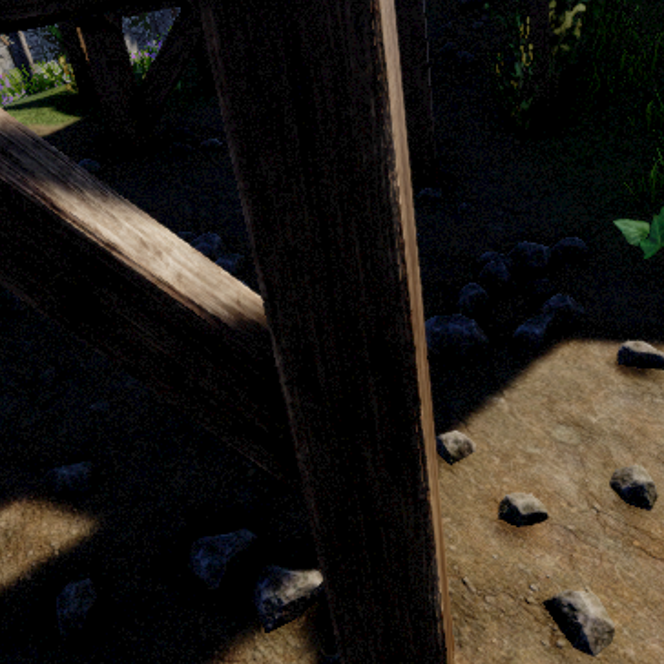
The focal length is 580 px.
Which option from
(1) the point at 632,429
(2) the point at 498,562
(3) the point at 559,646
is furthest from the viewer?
(1) the point at 632,429

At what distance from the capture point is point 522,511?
8.48ft

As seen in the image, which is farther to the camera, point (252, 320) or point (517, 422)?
point (517, 422)

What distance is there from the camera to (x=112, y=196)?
4.53 ft

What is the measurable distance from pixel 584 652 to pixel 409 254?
1699 mm

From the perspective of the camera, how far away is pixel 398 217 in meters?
1.02

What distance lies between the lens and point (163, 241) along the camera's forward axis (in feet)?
4.59

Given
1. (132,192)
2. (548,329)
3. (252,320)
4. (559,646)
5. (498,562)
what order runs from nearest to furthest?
(252,320), (559,646), (498,562), (548,329), (132,192)

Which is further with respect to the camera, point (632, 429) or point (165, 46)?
point (165, 46)

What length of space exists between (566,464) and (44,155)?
2530 millimetres

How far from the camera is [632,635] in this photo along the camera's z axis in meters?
2.24

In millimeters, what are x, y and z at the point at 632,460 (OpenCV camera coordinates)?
(1314, 535, 2871)

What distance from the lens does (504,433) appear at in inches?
120

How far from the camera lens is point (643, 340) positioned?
3.60 metres

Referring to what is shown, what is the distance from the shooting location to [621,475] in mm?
2742

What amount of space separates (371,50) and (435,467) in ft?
3.79

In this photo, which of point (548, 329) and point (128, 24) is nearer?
point (548, 329)

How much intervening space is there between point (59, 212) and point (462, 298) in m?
3.08

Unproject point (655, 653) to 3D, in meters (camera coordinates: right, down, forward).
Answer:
(1.03, 1.01, 2.20)

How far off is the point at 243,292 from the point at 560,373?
7.99 ft

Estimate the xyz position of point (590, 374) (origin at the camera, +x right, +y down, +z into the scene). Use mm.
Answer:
(1369, 193, 3377)

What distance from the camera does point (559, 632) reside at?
2257 millimetres

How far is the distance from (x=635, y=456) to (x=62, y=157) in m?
2.71
